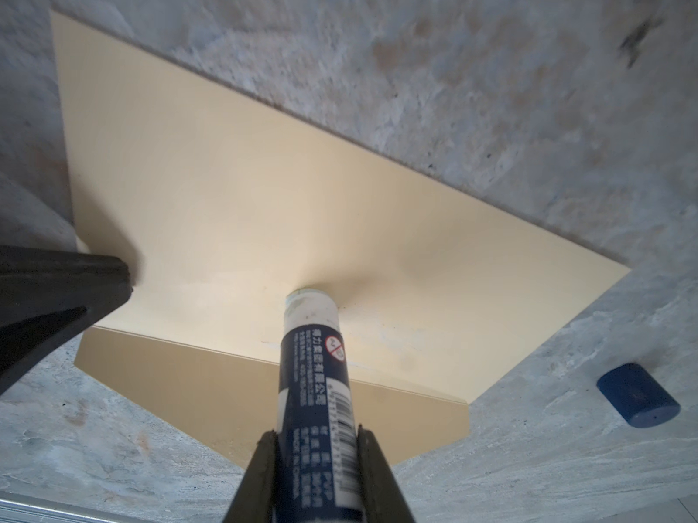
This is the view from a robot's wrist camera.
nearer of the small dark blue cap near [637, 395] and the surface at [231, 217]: The surface at [231, 217]
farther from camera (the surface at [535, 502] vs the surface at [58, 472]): The surface at [535, 502]
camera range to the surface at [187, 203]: 0.100 metres
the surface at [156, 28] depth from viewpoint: 0.076 metres
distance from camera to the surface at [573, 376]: 0.194 metres
